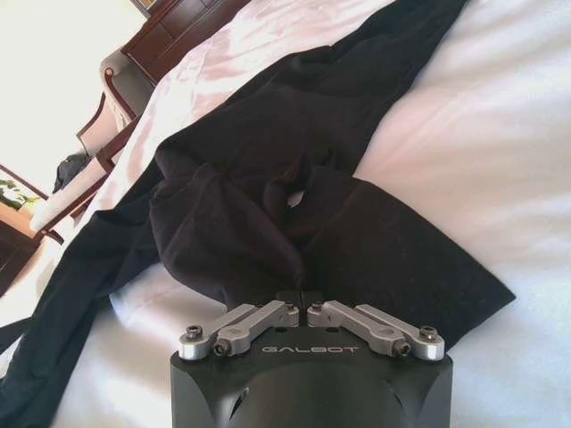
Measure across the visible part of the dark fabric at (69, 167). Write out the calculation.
Real size ≈ 41.7 cm
Opposite edges: (54, 182), (84, 154)
Size in the image = √((84 - 54)² + (182 - 154)²) = 41 px
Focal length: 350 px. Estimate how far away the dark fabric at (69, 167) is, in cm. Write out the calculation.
Depth = focal length · real size / size in the image = 350 · 41.7 / 41 = 356.0 cm
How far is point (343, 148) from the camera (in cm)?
28.7
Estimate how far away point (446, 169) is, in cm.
20.8
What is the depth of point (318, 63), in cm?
44.3
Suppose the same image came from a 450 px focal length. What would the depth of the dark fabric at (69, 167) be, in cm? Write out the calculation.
Depth = focal length · real size / size in the image = 450 · 41.7 / 41 = 457.7 cm
